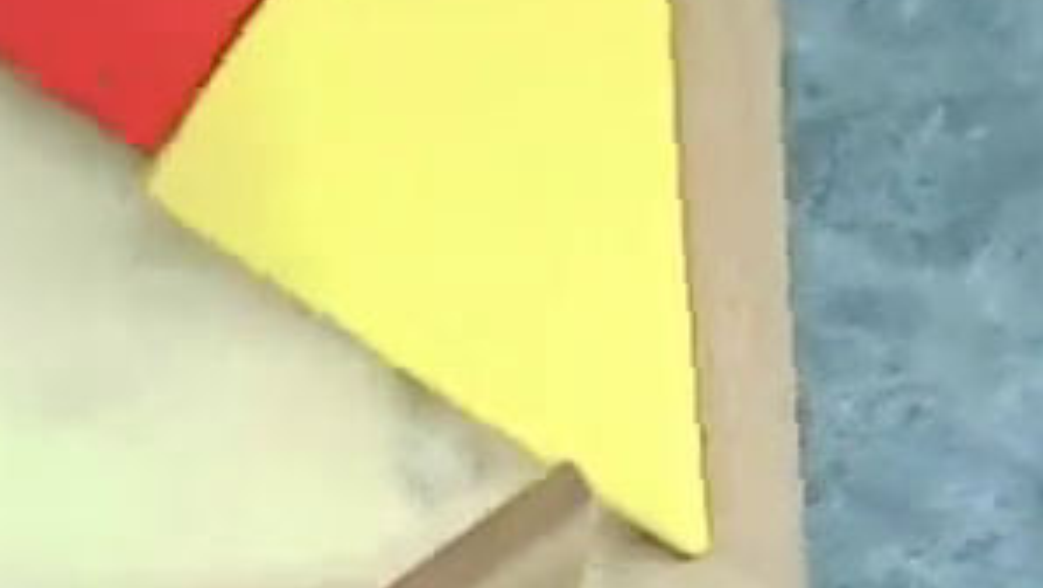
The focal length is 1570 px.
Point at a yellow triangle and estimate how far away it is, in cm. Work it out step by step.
Pixel: (432, 134)
Opposite edges: (202, 95), (670, 65)
Size in pixels = sqrt((670 - 202)**2 + (95 - 65)**2) = 469 px
Physical size ~ 4.2 cm
Depth = focal length * physical size / size in pixels = 1570 * 4.2 / 469 = 14.1 cm
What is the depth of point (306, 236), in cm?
14.6
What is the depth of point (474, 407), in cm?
15.4
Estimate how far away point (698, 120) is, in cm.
14.2
